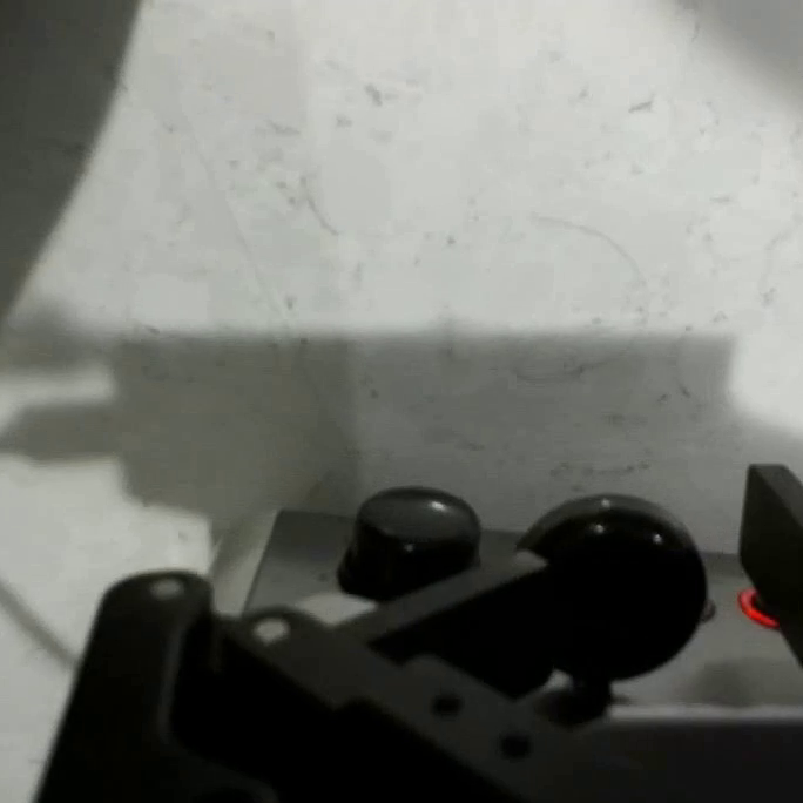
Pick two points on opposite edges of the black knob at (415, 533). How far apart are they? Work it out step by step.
Real span ≈ 2.8 cm
Endpoints: (340, 564), (473, 511)
Apparent span = sqrt((473 - 340)^2 + (564 - 511)^2) = 143 px
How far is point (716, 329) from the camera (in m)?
0.207
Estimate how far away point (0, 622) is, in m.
0.235
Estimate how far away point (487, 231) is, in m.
0.196
